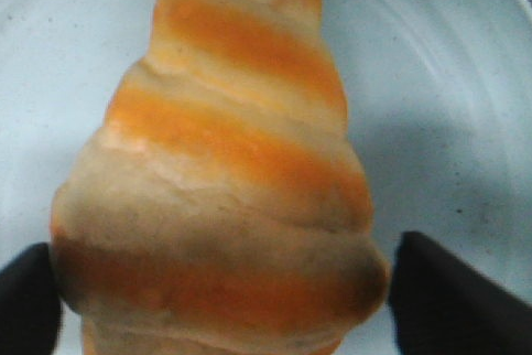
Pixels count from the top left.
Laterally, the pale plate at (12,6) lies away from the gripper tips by 5.8 cm to the left.
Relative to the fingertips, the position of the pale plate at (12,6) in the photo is higher.
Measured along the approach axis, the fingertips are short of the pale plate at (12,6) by 5.0 cm.
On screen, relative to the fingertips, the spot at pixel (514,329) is lower.
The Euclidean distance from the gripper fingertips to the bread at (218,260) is 0.9 cm.
